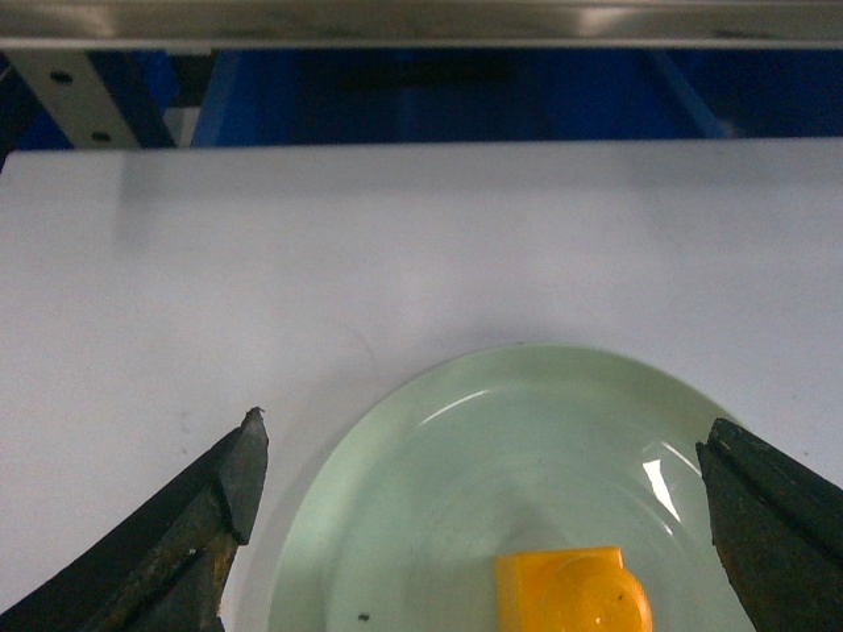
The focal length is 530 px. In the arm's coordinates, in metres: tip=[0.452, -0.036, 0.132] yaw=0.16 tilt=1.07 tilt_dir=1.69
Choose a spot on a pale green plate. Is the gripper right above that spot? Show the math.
Pale green plate: at (516, 448)
Where the gripper would land: (447, 531)
Offset right in the image ≈ 0.026 m
Offset up in the image ≈ 0.028 m
Image right, in the arm's axes = (cos(yaw), sin(yaw)) = (cos(0.16), sin(0.16)) = (0.987, 0.159)
Image up, in the arm's axes = (-sin(yaw), cos(yaw)) = (-0.159, 0.987)
Move = offset right × image right + offset up × image up = 0.026 × (0.987, 0.159) + 0.028 × (-0.159, 0.987) = (0.021, 0.032) m
Goal = tip + move = (0.452, -0.036) + (0.021, 0.032) = (0.473, -0.004) m
Length of the move = √(0.021² + 0.032²) = 0.038 m
Lined up (within 0.02 m)? 0.038 ≥ 0.02, so no
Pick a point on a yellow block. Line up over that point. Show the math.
Yellow block: at (574, 589)
Where the gripper would land: (447, 531)
Offset right in the image ≈ 0.026 m
Offset up in the image ≈ -0.021 m
Image right, in the arm's axes = (cos(yaw), sin(yaw)) = (cos(0.16), sin(0.16)) = (0.987, 0.159)
Image up, in the arm's axes = (-sin(yaw), cos(yaw)) = (-0.159, 0.987)
Move = offset right × image right + offset up × image up = 0.026 × (0.987, 0.159) + (-0.021) × (-0.159, 0.987) = (0.029, -0.017) m
Goal = tip + move = (0.452, -0.036) + (0.029, -0.017) = (0.481, -0.053) m
Length of the move = √(0.029² + (-0.017)²) = 0.034 m
Already lined up (within 0.02 m)? 0.034 ≥ 0.02, so no
